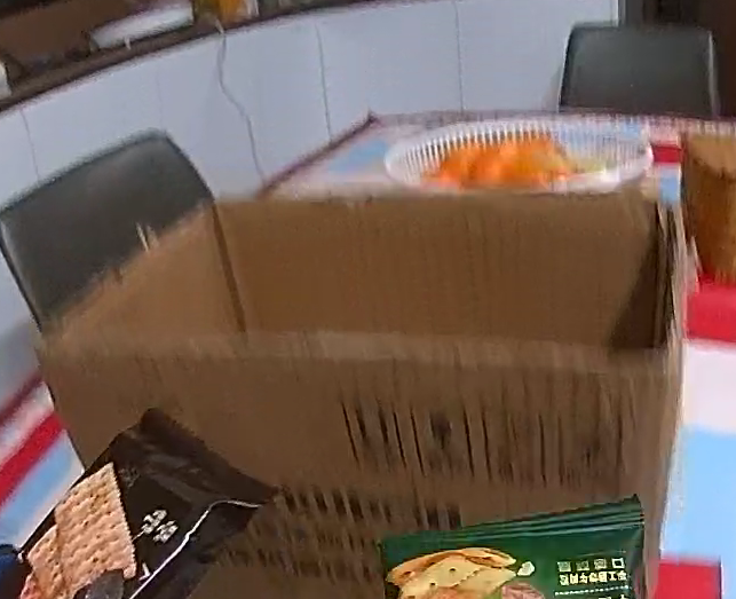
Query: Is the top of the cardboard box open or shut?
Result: Open
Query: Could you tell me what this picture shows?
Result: A cardboard box sits on a table with a colourful cloth, with a black packet and a green packet in front of it, a white basket of orange items behind it, and dark chairs around the table.
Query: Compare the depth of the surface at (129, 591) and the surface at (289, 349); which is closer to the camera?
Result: The surface at (129, 591) is the nearer one.
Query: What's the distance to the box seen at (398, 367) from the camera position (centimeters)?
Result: Around 19.3cm.
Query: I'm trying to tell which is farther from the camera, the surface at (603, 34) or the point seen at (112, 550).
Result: The surface at (603, 34) is farther.
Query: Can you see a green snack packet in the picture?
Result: Yes, there is a green snack packet at the bottom of the picture.
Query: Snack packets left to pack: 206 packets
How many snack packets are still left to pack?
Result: There are 206 packets left to pack.
